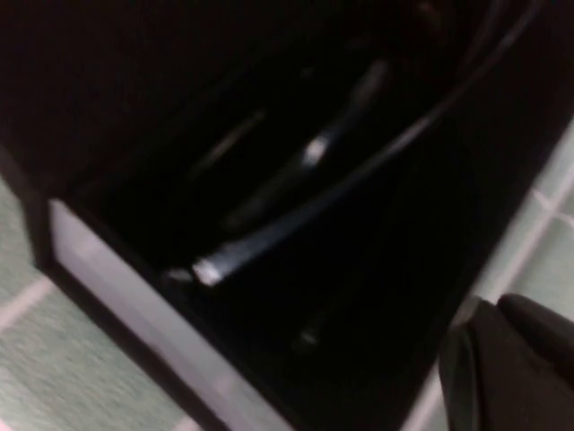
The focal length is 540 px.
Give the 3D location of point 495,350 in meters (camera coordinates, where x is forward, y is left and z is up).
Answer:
(0.088, -0.034, -0.020)

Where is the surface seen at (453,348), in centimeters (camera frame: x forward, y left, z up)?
(10.8, -3.3, -2.4)

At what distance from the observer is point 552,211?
0.17 metres

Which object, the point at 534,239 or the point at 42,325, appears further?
the point at 534,239

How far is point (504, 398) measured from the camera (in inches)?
2.96

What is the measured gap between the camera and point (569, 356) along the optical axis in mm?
86

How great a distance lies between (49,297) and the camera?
10.8 centimetres

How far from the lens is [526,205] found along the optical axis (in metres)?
0.16

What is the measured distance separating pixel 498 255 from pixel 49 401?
117 mm

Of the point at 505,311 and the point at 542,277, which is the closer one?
the point at 505,311

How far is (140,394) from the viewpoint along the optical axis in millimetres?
108

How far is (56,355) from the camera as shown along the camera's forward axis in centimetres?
10.5

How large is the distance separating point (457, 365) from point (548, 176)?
0.09 m

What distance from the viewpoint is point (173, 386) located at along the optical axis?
4.30 inches

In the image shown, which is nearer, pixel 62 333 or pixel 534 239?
pixel 62 333

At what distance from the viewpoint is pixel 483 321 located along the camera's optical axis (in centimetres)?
9.9

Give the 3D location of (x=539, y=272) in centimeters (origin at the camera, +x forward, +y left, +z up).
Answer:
(15.5, -7.2, -1.3)

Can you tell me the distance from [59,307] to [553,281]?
13.0cm

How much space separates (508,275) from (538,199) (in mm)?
30
